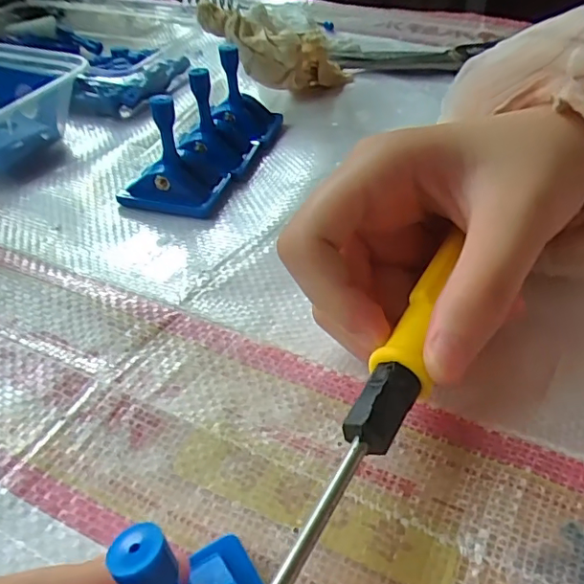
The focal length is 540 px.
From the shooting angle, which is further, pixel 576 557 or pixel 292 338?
pixel 292 338

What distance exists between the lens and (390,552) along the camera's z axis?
5.07 inches

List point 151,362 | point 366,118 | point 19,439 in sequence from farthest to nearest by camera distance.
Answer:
1. point 366,118
2. point 151,362
3. point 19,439

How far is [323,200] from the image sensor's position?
0.498 feet

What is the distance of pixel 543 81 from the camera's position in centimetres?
18.7

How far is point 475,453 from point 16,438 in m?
0.128

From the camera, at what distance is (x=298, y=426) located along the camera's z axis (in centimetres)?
15.7

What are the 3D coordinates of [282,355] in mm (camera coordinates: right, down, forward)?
(-3, 20, 174)

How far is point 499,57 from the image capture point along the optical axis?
0.200m

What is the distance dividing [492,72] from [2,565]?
21.7 cm

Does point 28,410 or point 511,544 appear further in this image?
point 28,410

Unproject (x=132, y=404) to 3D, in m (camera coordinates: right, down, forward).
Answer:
(-0.047, 0.033, 0.159)

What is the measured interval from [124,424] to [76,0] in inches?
14.44

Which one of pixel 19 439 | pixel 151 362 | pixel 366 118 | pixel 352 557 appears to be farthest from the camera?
pixel 366 118

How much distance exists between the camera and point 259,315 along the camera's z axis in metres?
0.191

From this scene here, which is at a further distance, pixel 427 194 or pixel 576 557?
pixel 427 194

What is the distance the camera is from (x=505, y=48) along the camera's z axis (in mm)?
198

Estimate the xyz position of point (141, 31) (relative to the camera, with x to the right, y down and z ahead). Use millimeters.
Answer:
(-113, -195, 406)

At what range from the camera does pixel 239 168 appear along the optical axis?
10.45 inches

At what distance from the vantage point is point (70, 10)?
1.327ft

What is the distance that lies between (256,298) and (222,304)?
0.041 ft

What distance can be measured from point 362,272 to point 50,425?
103 millimetres

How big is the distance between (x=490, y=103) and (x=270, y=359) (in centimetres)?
12.8
